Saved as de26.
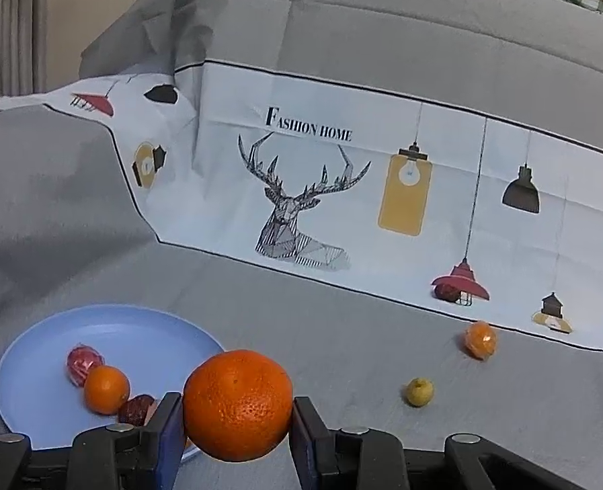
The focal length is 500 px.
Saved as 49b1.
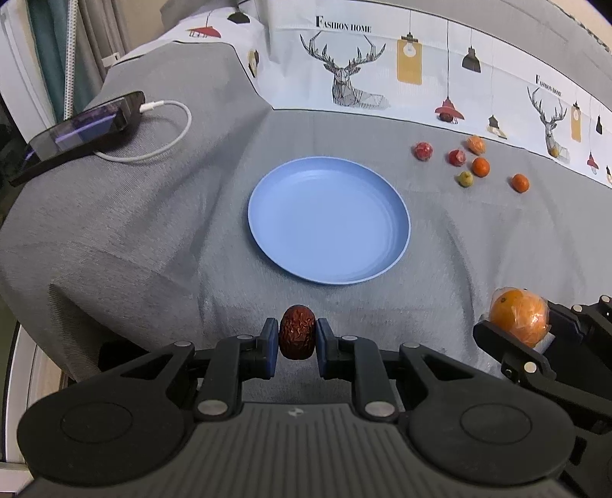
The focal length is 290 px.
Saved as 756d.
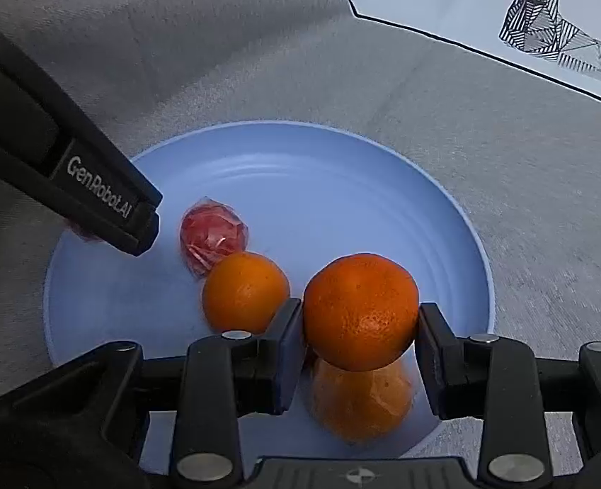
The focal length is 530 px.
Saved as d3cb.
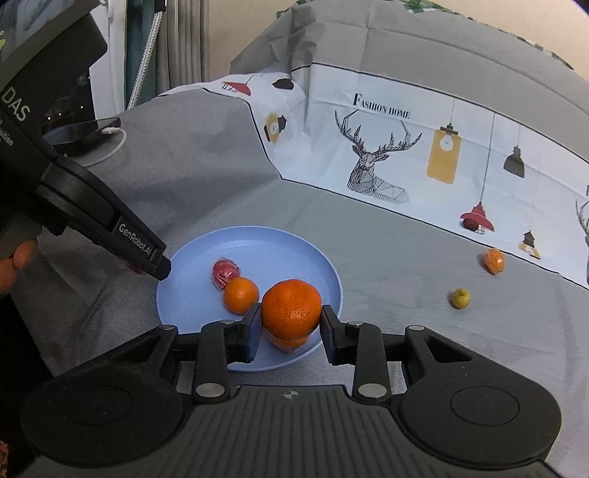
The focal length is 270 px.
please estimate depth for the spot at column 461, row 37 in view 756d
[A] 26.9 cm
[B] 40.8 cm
B
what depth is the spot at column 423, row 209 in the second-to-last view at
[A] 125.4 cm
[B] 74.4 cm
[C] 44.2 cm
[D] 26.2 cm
D
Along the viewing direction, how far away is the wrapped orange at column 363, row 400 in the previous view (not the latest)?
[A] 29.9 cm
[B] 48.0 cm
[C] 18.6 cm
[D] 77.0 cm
C
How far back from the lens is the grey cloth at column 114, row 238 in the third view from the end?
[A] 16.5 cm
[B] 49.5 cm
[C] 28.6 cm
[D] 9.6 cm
A
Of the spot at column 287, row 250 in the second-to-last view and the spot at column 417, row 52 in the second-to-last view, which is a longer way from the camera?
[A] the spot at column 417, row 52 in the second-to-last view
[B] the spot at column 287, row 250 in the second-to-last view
A
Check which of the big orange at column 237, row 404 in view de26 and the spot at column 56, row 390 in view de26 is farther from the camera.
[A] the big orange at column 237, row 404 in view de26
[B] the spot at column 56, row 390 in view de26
B
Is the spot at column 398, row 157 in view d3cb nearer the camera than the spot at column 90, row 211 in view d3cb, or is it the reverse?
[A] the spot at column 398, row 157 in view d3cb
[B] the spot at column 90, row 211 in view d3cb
B
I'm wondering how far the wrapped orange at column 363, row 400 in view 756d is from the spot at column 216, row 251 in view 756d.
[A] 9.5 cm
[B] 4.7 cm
A
